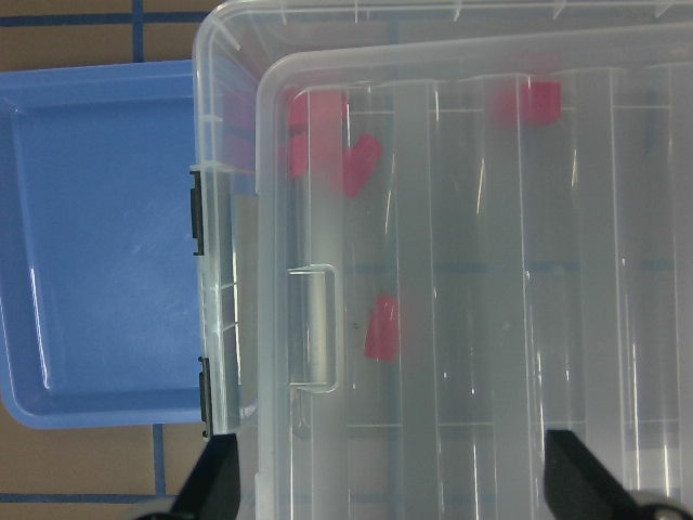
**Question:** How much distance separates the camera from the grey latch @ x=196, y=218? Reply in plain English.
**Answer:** Roughly 12.5 inches.

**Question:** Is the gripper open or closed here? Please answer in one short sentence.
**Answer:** The gripper is open.

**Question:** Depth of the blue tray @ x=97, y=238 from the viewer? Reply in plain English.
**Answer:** The camera is 19.0 inches from the blue tray @ x=97, y=238.

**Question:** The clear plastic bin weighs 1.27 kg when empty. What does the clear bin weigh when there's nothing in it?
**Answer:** 1.27 kg

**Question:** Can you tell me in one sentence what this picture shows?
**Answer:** A gripper's two dark fingers reach in over a clear plastic bin with a ribbed lid and some red objects visible through it, next to an empty blue tray on a brown surface with dark blue lines.

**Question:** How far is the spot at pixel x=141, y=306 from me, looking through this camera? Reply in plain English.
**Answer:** Roughly 19.3 inches from the viewpoint.

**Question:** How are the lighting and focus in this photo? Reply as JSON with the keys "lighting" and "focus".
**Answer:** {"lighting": "rather dim, with bright reflections on the plastic", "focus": "slightly soft"}

